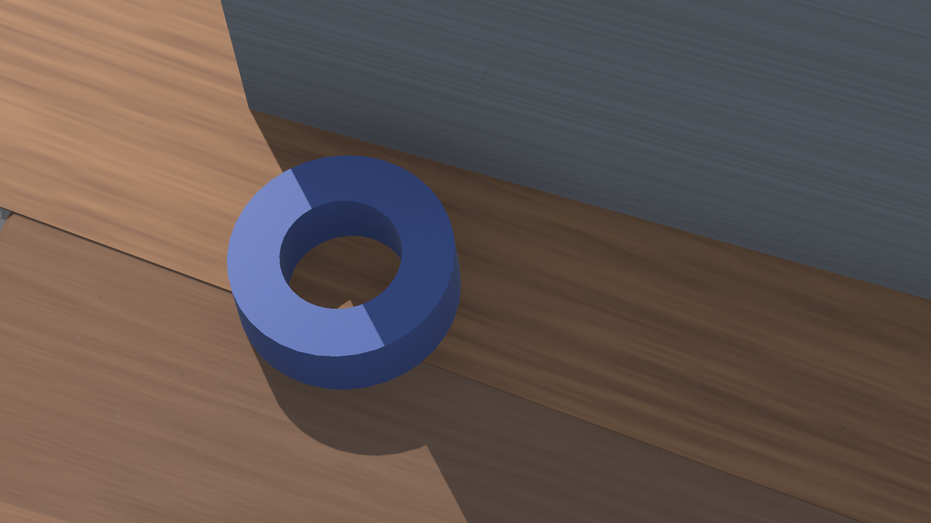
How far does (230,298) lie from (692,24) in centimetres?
16.4

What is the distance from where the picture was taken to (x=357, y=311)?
93.9cm

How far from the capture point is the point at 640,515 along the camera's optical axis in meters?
0.926

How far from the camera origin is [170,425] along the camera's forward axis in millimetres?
950

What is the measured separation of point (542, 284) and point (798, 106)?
104mm

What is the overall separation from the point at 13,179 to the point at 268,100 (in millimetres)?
72

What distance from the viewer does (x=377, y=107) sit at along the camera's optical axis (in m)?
0.965

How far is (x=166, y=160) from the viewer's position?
0.987m

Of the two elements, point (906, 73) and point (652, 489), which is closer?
point (906, 73)

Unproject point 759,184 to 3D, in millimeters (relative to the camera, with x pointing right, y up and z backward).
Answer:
(75, 19, -927)

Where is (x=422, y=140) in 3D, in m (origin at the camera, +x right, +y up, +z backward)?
(-0.012, 0.032, -0.973)

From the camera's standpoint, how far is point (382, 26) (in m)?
0.926

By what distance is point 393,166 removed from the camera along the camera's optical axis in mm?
958

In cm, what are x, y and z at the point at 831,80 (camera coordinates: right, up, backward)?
(8.7, 4.3, -87.0)

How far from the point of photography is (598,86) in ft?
2.996

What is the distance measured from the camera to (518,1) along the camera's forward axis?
89.1 centimetres

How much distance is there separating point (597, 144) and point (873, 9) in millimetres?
123

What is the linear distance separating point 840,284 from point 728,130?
2.62 inches

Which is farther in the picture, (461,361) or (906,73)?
(461,361)

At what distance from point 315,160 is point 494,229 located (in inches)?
2.01
